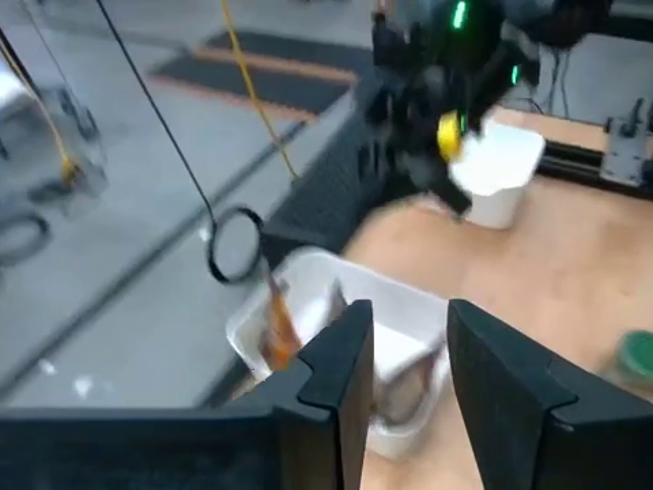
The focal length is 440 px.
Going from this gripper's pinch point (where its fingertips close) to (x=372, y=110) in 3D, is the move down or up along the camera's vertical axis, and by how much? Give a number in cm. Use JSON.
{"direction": "up", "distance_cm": 13.5}

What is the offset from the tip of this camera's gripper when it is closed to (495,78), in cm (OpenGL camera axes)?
(12.1, 15.9, -24.8)

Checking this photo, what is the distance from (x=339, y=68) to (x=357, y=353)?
3.182 meters

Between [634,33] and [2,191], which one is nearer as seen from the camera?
[634,33]

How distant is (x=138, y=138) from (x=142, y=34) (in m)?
1.787

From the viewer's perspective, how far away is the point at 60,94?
9.629ft

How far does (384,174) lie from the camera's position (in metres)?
0.407

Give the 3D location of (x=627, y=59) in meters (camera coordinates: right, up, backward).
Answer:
(1.873, 1.158, -2.574)

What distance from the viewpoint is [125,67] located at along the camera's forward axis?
3400 mm

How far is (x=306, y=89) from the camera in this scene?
112.02 inches

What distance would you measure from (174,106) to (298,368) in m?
3.093

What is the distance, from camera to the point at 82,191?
7.511ft

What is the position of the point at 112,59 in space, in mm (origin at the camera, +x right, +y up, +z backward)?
(-1628, 1420, -3527)

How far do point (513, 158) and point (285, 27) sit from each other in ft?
11.650

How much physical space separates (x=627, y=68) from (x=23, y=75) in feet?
11.953

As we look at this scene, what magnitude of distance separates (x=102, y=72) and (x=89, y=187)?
1500mm

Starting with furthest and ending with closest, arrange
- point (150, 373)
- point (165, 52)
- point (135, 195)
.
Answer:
point (165, 52) > point (135, 195) > point (150, 373)

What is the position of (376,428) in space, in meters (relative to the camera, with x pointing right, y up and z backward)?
(0.040, -0.147, -0.349)

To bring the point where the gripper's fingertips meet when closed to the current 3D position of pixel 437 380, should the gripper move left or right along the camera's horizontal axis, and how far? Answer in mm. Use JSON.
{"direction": "right", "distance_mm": 76}

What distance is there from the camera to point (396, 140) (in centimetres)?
39.1

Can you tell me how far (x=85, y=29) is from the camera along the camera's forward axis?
406.6 centimetres

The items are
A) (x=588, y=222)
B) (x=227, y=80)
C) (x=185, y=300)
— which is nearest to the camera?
(x=588, y=222)

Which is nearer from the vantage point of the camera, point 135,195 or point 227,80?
point 135,195

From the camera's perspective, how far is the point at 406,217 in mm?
623

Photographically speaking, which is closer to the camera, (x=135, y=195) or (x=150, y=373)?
(x=150, y=373)

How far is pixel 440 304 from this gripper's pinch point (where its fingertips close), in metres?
0.324

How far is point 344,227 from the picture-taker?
606mm
